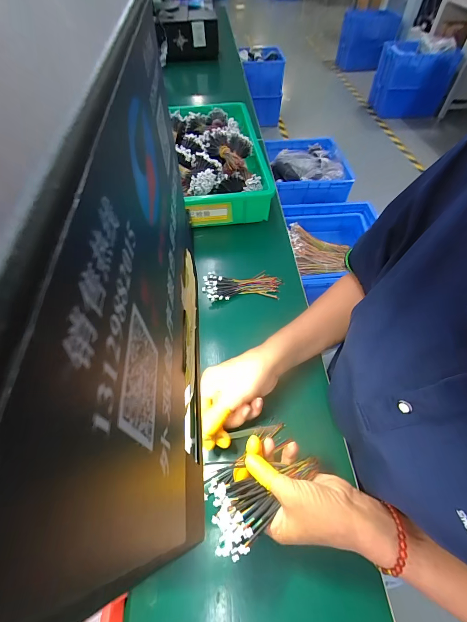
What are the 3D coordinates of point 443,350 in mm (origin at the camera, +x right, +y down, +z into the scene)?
(160, 30, 219)

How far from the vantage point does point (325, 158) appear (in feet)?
4.35

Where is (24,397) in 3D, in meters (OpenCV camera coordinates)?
(-0.204, 0.085, 0.280)

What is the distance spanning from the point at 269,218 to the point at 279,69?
234.9 centimetres

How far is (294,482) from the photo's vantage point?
268 mm

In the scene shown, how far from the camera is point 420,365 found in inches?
9.11

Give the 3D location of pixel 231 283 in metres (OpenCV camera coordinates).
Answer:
(-0.004, -0.046, 0.482)

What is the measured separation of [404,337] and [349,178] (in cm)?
118.5

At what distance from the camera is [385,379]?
253 mm

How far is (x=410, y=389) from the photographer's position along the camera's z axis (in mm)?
235

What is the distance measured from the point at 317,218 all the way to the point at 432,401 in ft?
3.31

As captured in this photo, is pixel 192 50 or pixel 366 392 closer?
pixel 366 392

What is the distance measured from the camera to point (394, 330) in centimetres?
25.9

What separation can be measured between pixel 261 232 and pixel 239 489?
1.459 ft

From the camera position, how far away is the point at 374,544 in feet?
0.80

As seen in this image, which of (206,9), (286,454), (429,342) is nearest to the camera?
(429,342)

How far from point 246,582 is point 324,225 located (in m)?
1.08

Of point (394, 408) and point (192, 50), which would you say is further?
point (192, 50)

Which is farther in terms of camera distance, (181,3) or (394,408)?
(181,3)

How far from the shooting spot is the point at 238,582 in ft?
0.93

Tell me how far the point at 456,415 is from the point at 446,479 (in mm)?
48

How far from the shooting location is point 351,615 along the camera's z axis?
272mm

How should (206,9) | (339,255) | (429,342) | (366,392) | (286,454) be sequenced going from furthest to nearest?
(206,9) → (339,255) → (286,454) → (366,392) → (429,342)
